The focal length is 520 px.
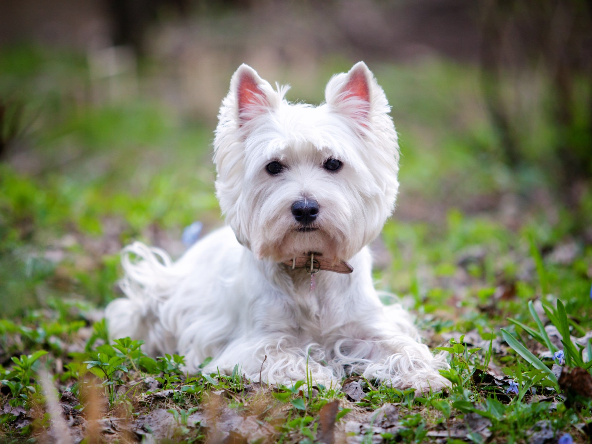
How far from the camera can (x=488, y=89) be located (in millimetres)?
7645

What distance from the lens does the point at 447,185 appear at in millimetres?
7488

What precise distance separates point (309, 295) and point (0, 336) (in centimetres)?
214

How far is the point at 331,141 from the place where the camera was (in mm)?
2744

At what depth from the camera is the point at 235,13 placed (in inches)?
523

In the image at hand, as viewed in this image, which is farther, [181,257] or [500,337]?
[181,257]

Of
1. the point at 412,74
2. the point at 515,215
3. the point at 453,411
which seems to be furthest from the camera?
the point at 412,74

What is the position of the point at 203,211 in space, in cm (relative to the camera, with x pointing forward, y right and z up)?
(613, -108, 12)

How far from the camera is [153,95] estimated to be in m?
11.7

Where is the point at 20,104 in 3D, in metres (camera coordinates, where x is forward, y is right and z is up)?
(4.96, -2.61, 1.11)

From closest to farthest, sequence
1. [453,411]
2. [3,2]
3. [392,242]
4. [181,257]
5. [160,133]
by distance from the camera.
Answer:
1. [453,411]
2. [181,257]
3. [392,242]
4. [160,133]
5. [3,2]

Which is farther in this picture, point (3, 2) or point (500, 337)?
point (3, 2)

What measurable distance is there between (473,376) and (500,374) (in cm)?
38

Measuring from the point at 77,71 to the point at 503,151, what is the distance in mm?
9357

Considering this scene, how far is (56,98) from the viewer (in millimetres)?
10570

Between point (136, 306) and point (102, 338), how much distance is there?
0.35m

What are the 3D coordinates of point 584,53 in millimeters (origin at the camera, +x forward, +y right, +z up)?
(7879, 4340, 2528)

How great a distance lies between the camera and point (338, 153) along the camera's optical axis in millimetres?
2744

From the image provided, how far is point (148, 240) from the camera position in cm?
517

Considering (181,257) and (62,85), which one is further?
(62,85)

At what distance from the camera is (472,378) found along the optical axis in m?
2.66

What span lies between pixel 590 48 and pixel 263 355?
764 cm

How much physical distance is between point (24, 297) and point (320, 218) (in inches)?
76.8
